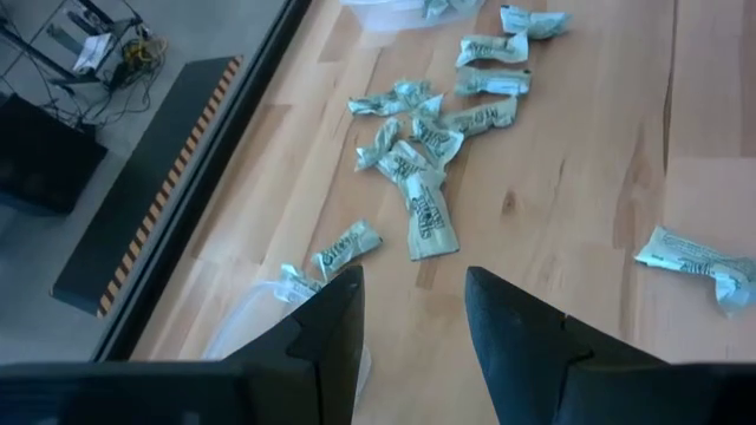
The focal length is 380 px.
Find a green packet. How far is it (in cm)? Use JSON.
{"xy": [502, 48], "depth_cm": 29.8}
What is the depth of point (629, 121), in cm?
24.2
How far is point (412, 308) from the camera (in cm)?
24.4
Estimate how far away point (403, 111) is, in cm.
31.8
